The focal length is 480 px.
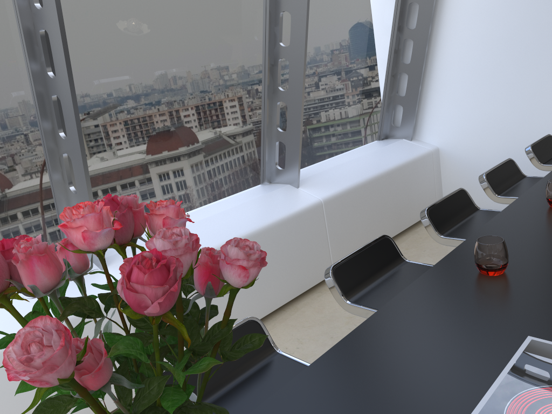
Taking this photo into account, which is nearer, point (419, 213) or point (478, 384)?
point (478, 384)

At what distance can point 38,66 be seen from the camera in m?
2.25

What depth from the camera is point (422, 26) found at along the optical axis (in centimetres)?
410

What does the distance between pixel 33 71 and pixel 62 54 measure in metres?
0.29

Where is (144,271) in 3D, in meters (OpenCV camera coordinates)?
(-0.12, 0.06, 0.45)

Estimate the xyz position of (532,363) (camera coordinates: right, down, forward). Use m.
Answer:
(0.56, 0.34, 1.04)

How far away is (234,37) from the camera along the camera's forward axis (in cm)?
303

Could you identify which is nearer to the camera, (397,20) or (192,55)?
(192,55)

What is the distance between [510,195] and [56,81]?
7.51 feet

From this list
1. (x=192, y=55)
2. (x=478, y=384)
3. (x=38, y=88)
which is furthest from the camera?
(x=192, y=55)

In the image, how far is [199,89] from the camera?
9.78 feet

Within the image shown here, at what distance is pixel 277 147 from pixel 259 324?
226cm

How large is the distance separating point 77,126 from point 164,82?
2.41 ft

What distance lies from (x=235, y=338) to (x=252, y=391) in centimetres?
17

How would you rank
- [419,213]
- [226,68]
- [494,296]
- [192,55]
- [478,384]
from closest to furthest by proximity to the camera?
1. [478,384]
2. [494,296]
3. [192,55]
4. [226,68]
5. [419,213]

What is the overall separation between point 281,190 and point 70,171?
4.86ft

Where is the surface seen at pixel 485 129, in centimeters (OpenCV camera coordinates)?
(179, -66, 408)

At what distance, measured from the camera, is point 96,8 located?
237 cm

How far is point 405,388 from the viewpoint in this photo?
40.7 inches

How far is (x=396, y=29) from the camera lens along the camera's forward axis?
4.22 m

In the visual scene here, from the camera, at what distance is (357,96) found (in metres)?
4.19

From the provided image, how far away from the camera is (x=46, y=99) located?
2.33 m

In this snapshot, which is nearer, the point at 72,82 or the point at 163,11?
the point at 72,82
